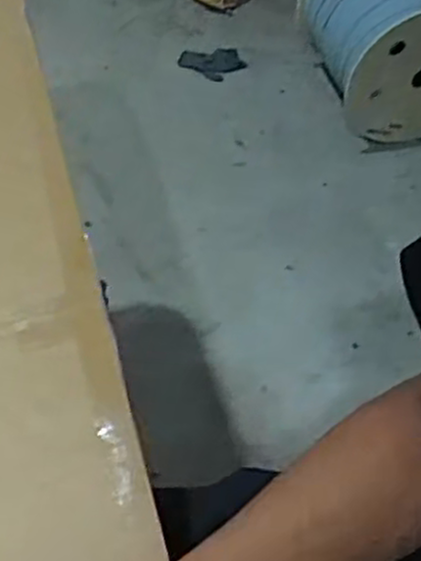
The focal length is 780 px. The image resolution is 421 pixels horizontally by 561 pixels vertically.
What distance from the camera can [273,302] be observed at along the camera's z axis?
59.70 inches

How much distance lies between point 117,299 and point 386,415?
1011 millimetres

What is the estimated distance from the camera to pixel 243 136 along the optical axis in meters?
1.776

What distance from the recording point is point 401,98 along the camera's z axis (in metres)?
1.668

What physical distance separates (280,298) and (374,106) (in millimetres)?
478

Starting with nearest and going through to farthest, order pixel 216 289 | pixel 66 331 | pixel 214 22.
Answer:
1. pixel 66 331
2. pixel 216 289
3. pixel 214 22

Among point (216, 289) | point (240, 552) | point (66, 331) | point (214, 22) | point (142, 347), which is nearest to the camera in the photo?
point (240, 552)

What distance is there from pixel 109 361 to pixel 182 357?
79.3 cm

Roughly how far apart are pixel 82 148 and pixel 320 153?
1.764ft

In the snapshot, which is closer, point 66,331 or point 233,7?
point 66,331

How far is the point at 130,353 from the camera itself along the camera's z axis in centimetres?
137.0

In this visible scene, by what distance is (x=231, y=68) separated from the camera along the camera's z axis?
76.12 inches

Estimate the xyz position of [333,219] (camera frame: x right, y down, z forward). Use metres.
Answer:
(0.262, -0.130, 1.676)

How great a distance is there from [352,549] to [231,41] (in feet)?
5.611

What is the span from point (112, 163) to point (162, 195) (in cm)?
13.6

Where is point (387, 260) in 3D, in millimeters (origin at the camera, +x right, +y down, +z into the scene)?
(354, -40, 1582)

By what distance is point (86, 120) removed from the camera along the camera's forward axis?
1746mm

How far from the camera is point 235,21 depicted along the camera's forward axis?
6.805 ft

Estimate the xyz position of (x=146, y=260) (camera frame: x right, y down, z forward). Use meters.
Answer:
(-0.127, -0.039, 1.538)

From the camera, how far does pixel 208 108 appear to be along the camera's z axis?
1.822 m

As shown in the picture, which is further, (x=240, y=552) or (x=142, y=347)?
(x=142, y=347)

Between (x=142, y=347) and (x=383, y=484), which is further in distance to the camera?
(x=142, y=347)

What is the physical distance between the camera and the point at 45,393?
1.965 ft
